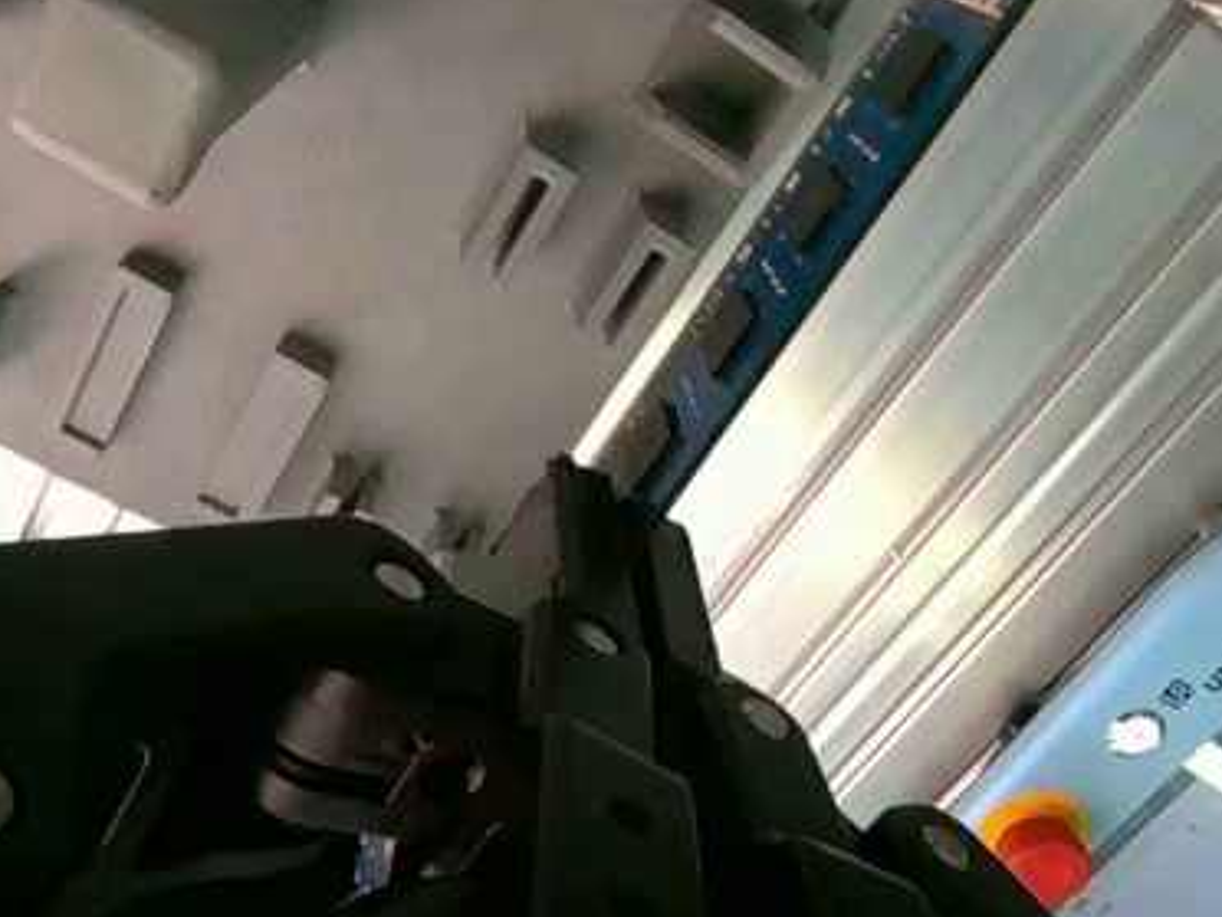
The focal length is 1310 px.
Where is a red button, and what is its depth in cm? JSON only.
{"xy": [1042, 849], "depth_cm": 40.9}
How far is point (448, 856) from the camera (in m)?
0.109
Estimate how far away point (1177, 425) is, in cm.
38.8
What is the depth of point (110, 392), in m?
0.368
